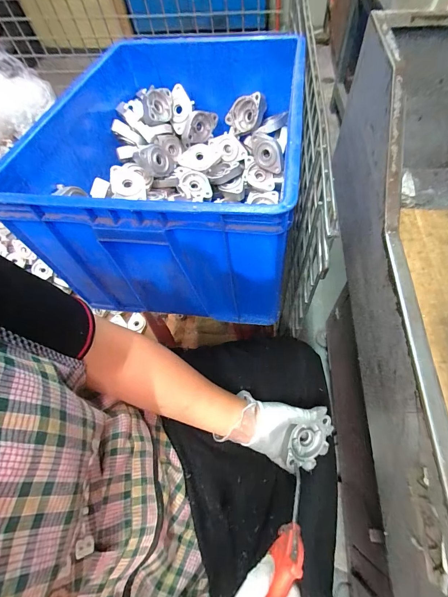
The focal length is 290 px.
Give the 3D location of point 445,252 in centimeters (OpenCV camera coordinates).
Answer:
(26.9, -5.6, 33.3)

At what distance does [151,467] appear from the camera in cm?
38.2

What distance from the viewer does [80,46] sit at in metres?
0.961

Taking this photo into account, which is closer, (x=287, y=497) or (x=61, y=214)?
(x=61, y=214)

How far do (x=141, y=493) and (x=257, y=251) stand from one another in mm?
326

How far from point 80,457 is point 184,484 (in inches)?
8.88

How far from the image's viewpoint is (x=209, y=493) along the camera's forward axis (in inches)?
16.91

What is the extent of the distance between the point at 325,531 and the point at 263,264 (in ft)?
1.475

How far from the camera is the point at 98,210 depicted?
37.0cm

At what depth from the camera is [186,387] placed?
0.406 m

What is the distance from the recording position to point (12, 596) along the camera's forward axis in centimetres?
18.0

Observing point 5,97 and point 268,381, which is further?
point 5,97

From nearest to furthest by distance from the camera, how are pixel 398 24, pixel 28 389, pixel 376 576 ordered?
pixel 28 389
pixel 398 24
pixel 376 576

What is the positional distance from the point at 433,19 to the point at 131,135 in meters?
0.540

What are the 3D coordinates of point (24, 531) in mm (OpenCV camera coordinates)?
(-122, 144, 194)

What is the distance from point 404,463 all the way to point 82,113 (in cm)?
74.0

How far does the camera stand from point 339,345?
34.60 inches

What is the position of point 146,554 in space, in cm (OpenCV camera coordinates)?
(-8.5, 29.0, 34.5)

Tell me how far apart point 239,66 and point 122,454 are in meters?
0.760

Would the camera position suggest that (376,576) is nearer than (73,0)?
Yes

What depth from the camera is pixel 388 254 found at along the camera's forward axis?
31.4 cm

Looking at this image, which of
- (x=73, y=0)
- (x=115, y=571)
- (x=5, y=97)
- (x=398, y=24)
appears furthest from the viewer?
(x=5, y=97)

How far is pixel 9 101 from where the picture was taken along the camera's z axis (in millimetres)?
1006
